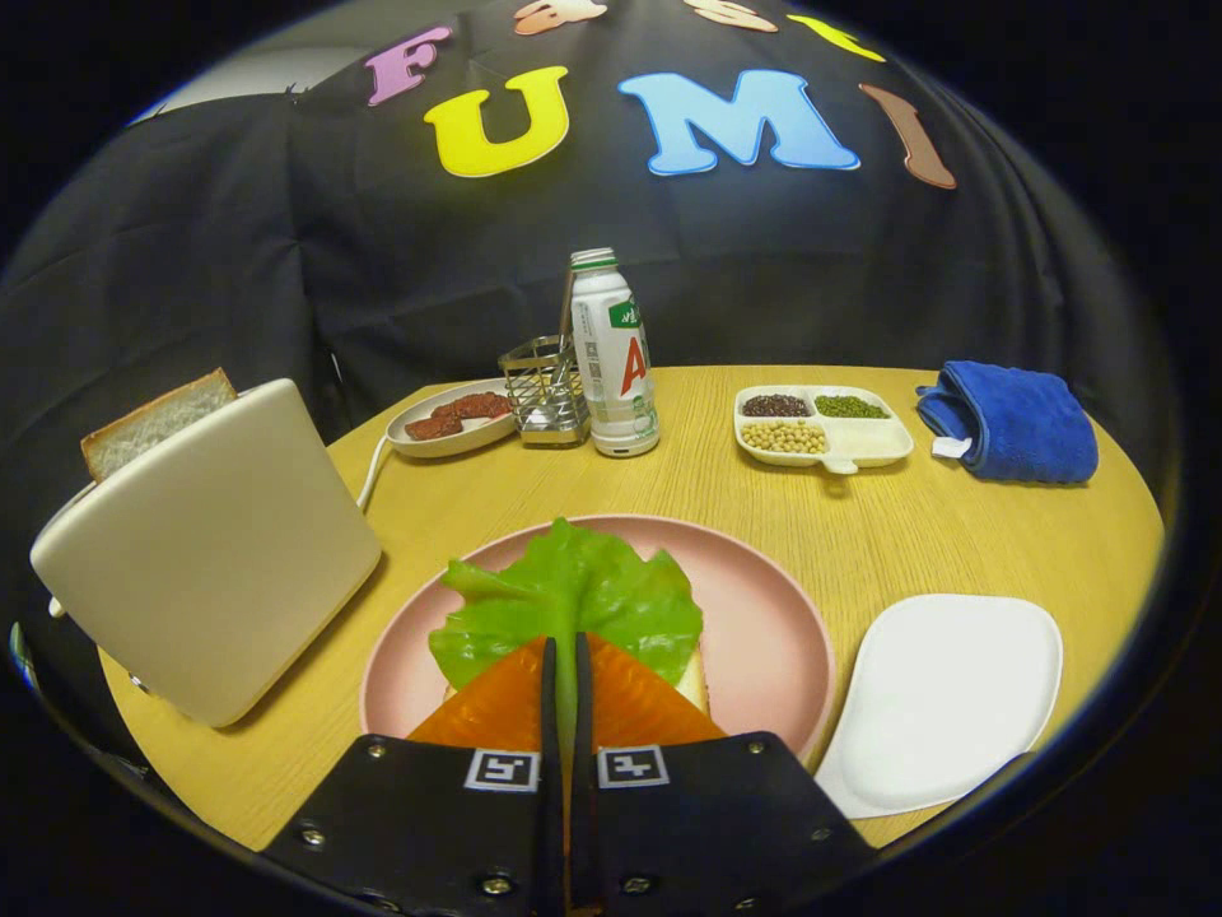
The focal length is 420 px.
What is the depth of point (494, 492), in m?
0.377
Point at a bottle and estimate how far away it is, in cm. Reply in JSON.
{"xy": [611, 341], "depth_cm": 32.3}
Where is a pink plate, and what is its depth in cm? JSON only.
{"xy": [769, 657], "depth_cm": 15.4}
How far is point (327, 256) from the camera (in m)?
0.780
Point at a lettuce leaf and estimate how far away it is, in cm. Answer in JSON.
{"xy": [616, 583], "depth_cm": 17.6}
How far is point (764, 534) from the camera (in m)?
0.250
